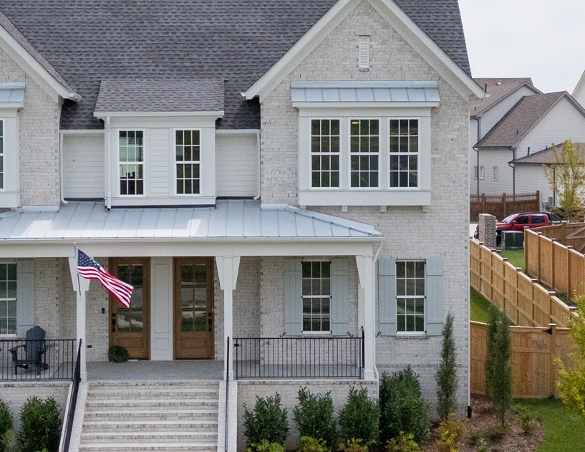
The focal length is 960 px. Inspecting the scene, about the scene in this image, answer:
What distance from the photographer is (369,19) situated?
68.5ft

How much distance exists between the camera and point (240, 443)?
18972 mm

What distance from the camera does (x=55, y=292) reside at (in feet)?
68.4

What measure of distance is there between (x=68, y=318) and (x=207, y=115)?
5.43 metres

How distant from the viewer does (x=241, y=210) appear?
826 inches

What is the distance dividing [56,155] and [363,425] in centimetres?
888

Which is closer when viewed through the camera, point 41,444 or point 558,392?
point 41,444

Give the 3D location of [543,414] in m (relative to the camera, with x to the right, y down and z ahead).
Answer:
(5.39, 4.04, 20.58)

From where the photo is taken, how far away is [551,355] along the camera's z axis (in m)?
21.6

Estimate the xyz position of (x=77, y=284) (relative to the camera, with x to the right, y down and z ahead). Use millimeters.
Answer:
(-4296, 1160, 19116)

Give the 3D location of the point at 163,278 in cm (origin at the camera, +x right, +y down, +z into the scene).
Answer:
(-288, 117, 2135)

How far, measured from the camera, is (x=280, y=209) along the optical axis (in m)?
21.0

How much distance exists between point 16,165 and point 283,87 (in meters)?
6.04

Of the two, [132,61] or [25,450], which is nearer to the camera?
[25,450]

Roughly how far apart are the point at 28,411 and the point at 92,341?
3.18 meters

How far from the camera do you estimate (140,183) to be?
2122cm

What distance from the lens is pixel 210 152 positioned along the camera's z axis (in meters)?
21.2

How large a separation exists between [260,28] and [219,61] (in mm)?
1459

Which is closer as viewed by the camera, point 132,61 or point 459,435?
point 459,435

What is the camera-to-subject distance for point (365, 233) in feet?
64.0

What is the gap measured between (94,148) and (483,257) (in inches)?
620
